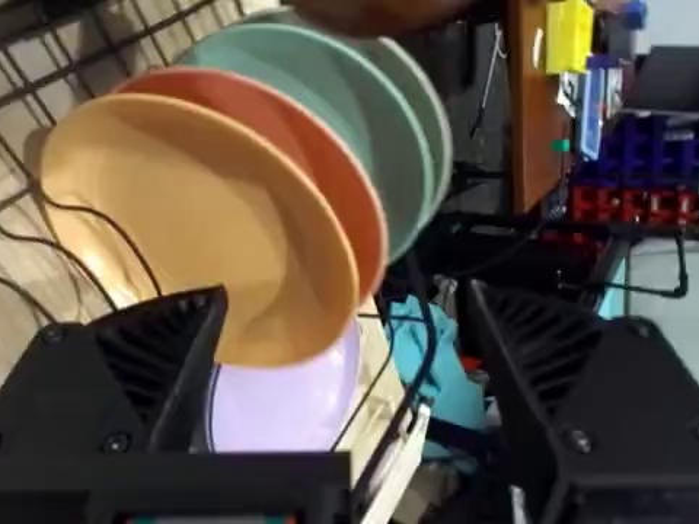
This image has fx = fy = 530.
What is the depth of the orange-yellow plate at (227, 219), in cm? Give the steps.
True size ≈ 16.2 cm
Edge pixels: (91, 101), (334, 339)
Size in the image = √((334 − 91)² + (339 − 101)²) = 340 px
Distance from the camera = focal length × true size / size in the image = 530 × 16.2 / 340 = 25.3 cm
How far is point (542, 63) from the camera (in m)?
1.33
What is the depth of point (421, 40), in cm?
242.7
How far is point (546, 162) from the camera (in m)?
1.46
